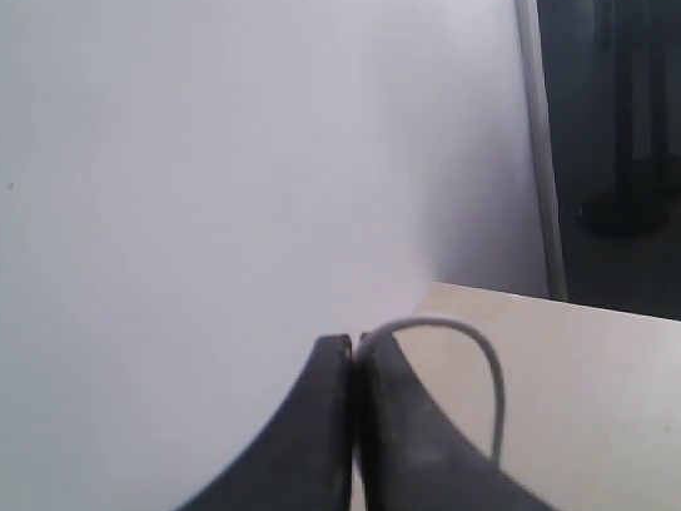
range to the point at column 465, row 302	1.068 meters.
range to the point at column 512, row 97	1.315 meters.
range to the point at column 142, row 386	0.606 meters.
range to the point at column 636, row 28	2.186 meters.
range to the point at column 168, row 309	0.616 meters.
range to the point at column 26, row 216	0.482 meters.
